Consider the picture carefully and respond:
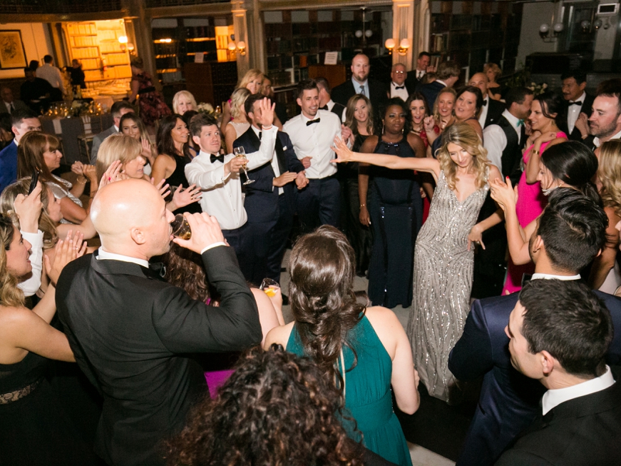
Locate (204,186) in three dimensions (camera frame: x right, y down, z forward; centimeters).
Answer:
(-70, -30, 293)

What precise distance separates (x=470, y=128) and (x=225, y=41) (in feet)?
34.5

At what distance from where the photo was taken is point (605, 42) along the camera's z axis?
1478 cm

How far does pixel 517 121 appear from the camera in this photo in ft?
13.7

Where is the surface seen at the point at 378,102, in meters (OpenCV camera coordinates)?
(0.86, -1.66, 5.71)

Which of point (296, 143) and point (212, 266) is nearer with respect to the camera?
point (212, 266)

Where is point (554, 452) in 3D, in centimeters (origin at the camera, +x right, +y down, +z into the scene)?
(56, 50, 103)

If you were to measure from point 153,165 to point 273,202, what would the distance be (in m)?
0.99

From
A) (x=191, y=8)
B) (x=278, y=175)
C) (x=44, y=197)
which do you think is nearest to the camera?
(x=44, y=197)

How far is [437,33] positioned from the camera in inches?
391

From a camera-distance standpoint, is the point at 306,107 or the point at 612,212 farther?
the point at 306,107

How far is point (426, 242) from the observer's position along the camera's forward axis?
2795 millimetres

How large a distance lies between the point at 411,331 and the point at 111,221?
2.11 m

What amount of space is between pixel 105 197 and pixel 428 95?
202 inches

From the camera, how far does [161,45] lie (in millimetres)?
11896

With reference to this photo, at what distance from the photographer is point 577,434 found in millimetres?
1059

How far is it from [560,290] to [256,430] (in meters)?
0.89

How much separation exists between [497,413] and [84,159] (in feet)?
26.4

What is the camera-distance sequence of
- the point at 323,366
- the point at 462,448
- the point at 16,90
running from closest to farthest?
the point at 323,366, the point at 462,448, the point at 16,90

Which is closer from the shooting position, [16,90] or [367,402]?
[367,402]

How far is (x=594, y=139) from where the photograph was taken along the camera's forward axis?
3.37m

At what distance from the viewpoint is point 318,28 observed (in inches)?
417

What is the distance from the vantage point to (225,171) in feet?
9.26
